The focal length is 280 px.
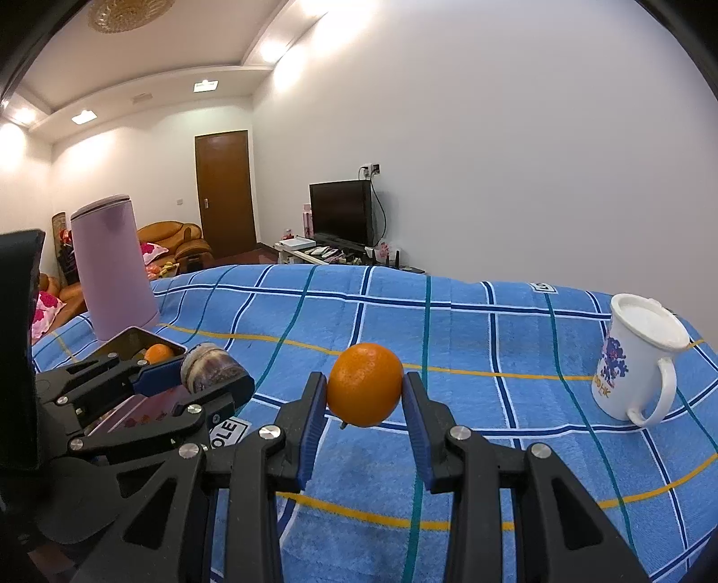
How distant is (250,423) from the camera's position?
20.3 cm

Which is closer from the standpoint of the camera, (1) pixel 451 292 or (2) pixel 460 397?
(2) pixel 460 397

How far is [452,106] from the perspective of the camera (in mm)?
1075

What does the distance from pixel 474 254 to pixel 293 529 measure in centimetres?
138.6

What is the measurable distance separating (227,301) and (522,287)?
0.390m

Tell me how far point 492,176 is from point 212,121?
4217mm

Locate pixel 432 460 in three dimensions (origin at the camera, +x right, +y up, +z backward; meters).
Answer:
(0.020, -0.044, -0.069)

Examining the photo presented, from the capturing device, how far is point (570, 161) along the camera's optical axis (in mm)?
748

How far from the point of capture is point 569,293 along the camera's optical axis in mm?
276

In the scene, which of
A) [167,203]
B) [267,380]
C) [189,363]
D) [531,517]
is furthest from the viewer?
[167,203]

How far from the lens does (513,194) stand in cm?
102.2

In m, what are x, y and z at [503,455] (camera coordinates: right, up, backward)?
(0.043, -0.045, -0.068)

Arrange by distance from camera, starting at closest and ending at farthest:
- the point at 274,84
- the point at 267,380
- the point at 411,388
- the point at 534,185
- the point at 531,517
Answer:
the point at 531,517, the point at 411,388, the point at 267,380, the point at 534,185, the point at 274,84

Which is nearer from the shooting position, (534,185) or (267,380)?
(267,380)

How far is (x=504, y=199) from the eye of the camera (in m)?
1.066

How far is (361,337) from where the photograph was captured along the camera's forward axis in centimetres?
30.4

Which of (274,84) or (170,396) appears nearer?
(170,396)

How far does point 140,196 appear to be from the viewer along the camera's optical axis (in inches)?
110.81

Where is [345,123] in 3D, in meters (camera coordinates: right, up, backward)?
(-0.129, 1.422, -1.768)

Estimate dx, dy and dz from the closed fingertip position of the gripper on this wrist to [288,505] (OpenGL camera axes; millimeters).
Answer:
(-47, -88, -8)

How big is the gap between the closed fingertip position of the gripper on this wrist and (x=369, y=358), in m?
0.018

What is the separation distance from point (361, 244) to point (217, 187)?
315.1 centimetres

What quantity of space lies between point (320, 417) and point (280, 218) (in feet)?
11.411

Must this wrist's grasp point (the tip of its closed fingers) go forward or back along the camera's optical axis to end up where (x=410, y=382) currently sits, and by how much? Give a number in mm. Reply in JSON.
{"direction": "back", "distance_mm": 19}

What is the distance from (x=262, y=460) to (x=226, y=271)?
0.399 metres

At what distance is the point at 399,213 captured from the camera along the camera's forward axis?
64.16 inches

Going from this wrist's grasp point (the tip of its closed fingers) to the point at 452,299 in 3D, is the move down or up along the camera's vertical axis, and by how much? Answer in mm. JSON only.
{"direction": "up", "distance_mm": 47}
